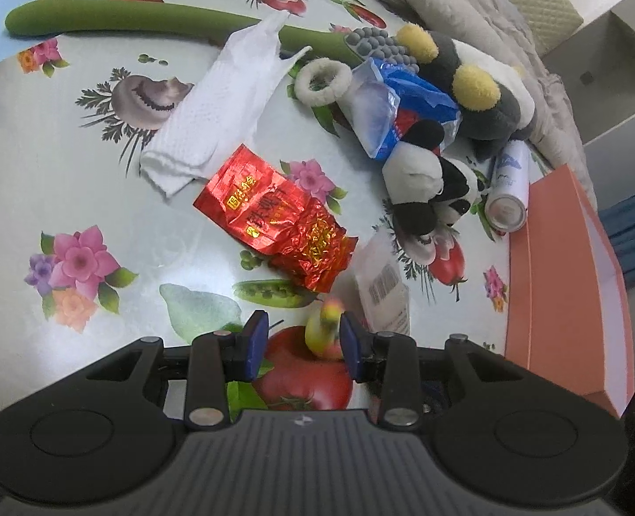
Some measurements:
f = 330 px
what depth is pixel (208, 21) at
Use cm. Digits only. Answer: 22.4
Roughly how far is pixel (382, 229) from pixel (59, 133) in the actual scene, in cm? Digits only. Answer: 25.6
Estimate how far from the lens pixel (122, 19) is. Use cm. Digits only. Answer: 18.3
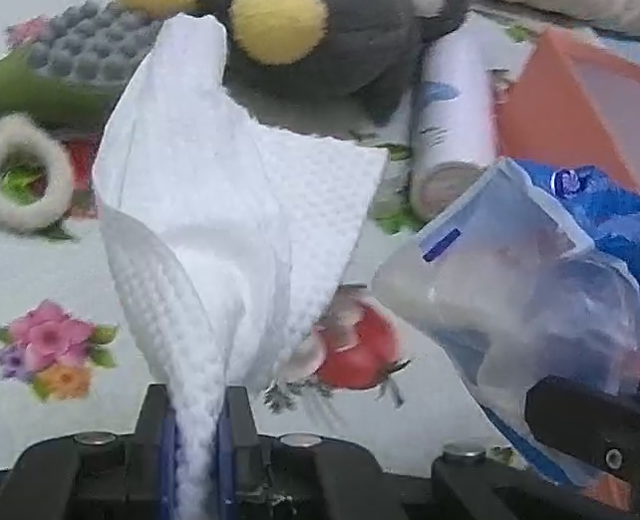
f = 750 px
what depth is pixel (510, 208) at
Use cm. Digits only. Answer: 21.6
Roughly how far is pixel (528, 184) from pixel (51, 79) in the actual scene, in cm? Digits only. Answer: 30.8
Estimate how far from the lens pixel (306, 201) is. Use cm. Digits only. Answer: 20.4
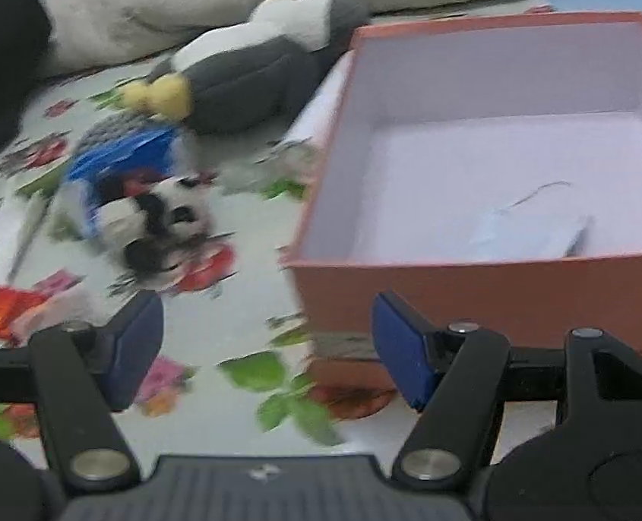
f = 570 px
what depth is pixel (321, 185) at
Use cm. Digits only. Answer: 38.5
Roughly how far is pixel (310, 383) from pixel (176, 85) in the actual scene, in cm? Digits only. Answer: 33.5
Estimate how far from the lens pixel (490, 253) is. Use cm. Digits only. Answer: 43.2
